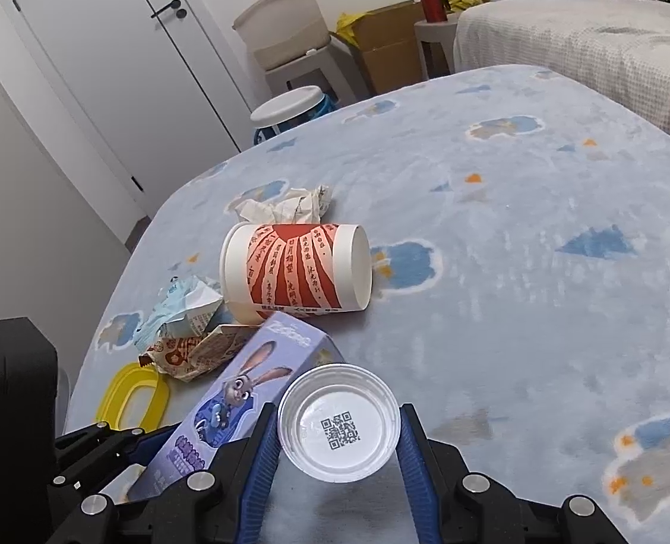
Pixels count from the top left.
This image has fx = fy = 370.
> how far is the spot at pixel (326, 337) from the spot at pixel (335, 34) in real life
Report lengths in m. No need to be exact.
roughly 1.48 m
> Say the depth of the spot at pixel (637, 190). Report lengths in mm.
Its depth is about 210 mm.
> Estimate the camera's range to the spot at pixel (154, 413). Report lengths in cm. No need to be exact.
The spot at pixel (154, 413) sits about 23 cm away.
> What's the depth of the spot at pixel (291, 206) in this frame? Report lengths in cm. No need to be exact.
I'd estimate 29 cm.
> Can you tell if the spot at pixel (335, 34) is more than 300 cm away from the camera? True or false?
false
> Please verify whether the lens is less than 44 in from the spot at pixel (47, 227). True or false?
true
